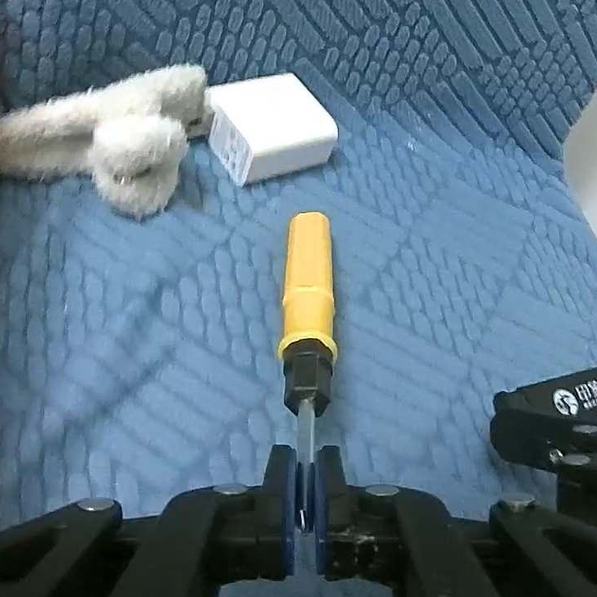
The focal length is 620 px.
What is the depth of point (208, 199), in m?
0.288
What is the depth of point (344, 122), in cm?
34.6
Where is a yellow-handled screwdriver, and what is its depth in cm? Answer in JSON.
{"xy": [308, 348], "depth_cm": 19.2}
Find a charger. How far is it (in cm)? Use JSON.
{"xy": [267, 125], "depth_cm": 28.9}
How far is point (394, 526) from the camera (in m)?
0.104
